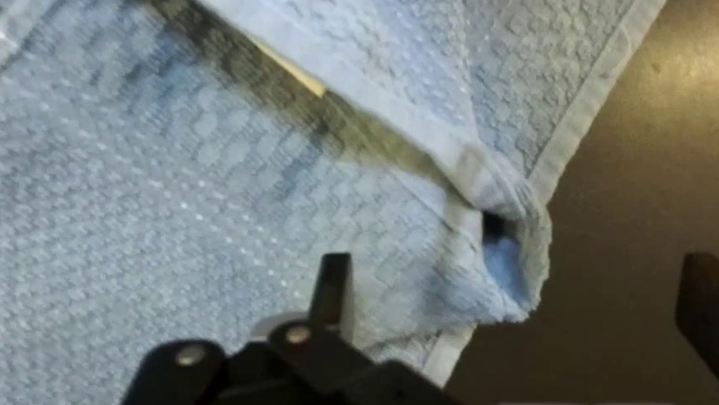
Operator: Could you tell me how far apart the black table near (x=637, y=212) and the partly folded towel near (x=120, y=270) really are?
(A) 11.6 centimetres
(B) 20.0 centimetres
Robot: B
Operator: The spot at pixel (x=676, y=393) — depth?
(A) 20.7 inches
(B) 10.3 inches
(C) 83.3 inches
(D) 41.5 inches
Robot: B
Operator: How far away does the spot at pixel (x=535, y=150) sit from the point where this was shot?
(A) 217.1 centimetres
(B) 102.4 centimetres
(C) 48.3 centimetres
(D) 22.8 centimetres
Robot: D
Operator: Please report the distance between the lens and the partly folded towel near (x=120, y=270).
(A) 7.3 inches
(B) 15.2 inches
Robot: A
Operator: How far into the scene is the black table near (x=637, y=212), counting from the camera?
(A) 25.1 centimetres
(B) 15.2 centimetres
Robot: A
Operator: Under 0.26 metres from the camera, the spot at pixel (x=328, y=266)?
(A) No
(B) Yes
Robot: B
